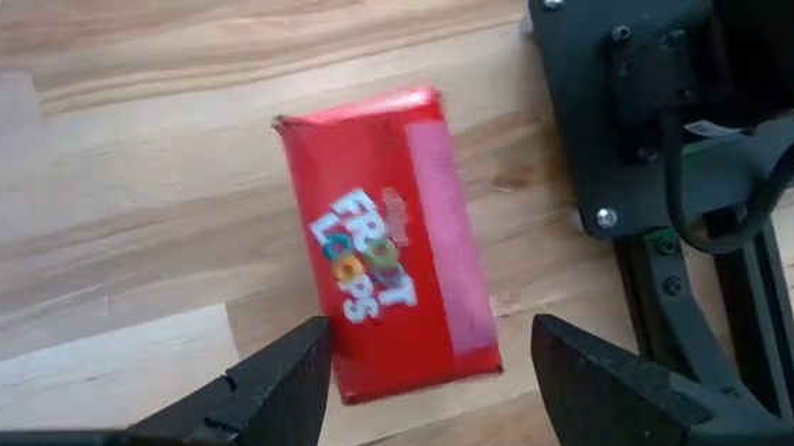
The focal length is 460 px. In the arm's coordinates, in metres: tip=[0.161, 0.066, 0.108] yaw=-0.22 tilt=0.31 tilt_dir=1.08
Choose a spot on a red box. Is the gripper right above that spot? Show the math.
Red box: at (416, 273)
Spot straight below the gripper: (430, 320)
Error right in the image ≈ -0.004 m
Error up in the image ≈ 0.012 m
Image right, in the arm's axes = (cos(yaw), sin(yaw)) = (cos(-0.22), sin(-0.22)) = (0.976, -0.218)
Image up, in the arm's axes = (-sin(yaw), cos(yaw)) = (0.218, 0.976)
Move = error right × image right + error up × image up = -0.004 × (0.976, -0.218) + 0.012 × (0.218, 0.976) = (-0.001, 0.013) m
Goal = tip + move = (0.161, 0.066) + (-0.001, 0.013) = (0.160, 0.079) m
Distance to move = √((-0.001)² + 0.013²) = 0.013 m
Lined up (within 0.02 m)? 0.013 < 0.02, so yes
